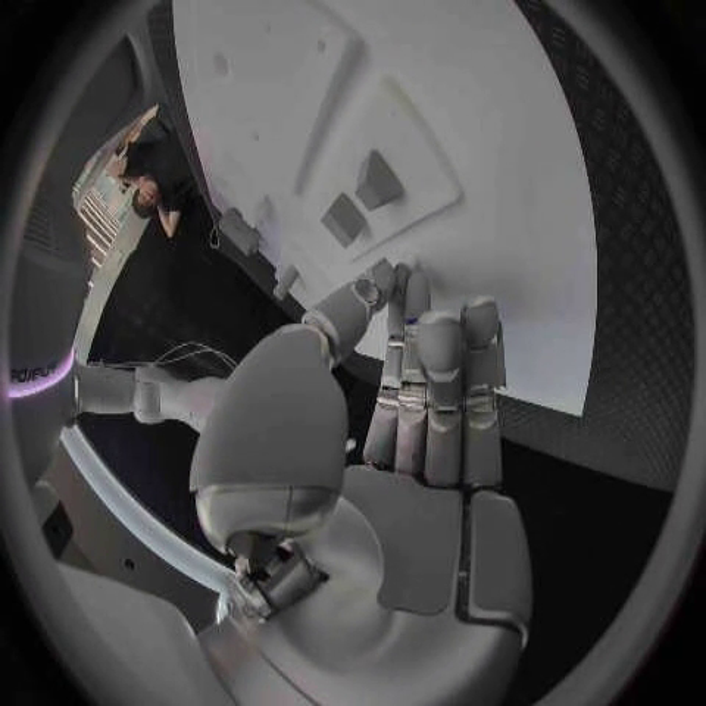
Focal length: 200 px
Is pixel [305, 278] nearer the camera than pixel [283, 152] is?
No.

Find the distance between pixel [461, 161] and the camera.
0.061 m.

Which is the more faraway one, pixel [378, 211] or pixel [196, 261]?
Pixel [196, 261].

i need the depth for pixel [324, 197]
0.120 m.

